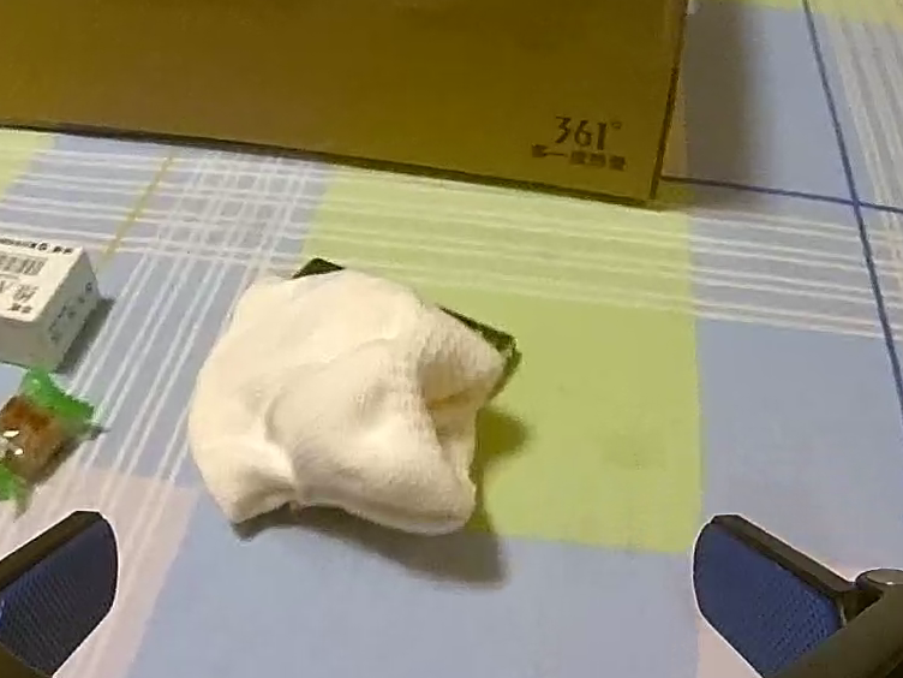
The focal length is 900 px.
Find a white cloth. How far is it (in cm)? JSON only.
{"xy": [341, 414], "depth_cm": 21.8}
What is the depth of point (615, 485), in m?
0.26
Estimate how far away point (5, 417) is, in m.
0.26
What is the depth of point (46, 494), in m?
0.26
